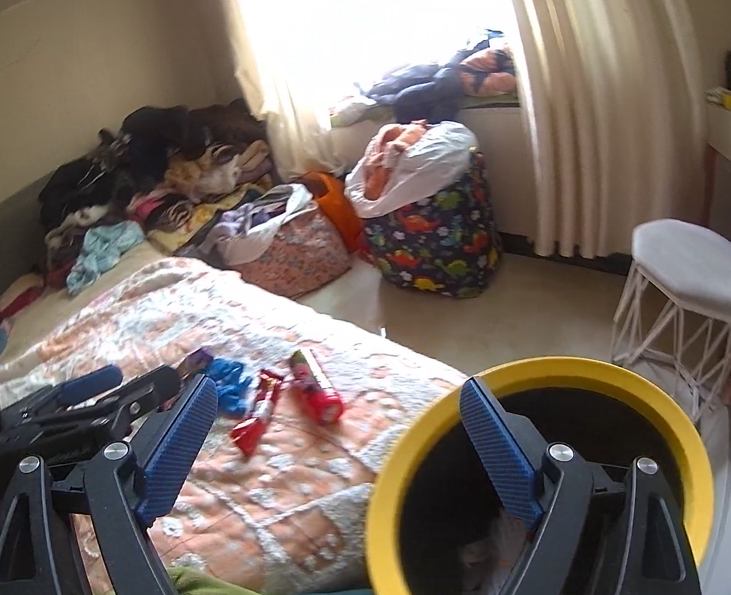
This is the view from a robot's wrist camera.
Which one is more in the foreground, point (272, 105) or point (293, 74)? point (293, 74)
Is a red tube visible? True or false? true
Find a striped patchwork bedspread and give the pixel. striped patchwork bedspread not visible
